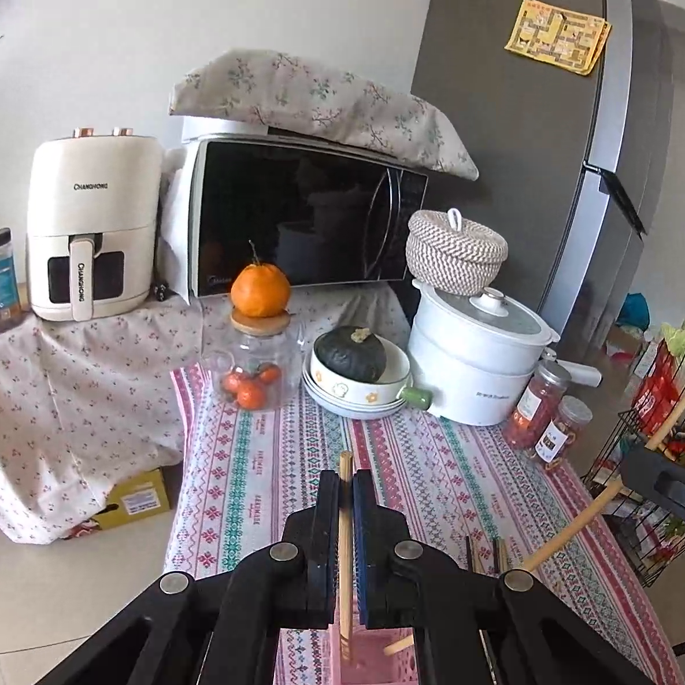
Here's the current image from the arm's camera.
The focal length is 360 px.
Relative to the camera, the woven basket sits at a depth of 19 inches.
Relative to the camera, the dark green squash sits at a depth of 19 inches.
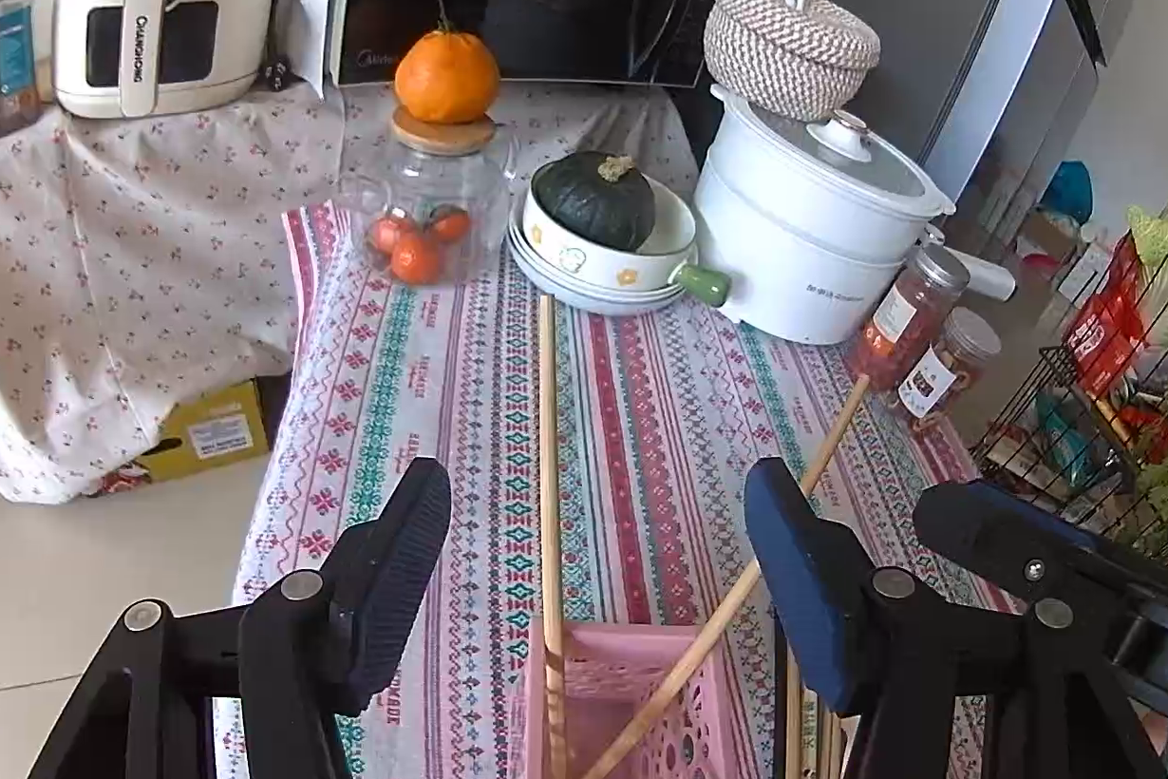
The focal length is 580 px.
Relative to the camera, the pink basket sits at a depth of 7 inches.
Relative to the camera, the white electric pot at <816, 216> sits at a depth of 18 inches.
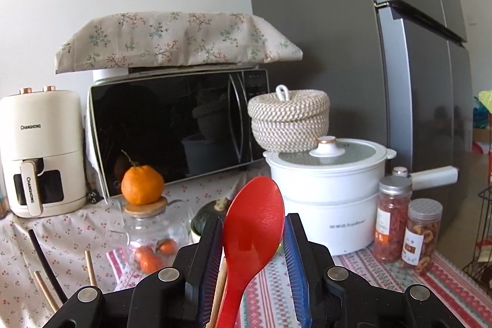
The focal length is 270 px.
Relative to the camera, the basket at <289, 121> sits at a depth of 19 inches.
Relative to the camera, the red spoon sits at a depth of 5 inches.
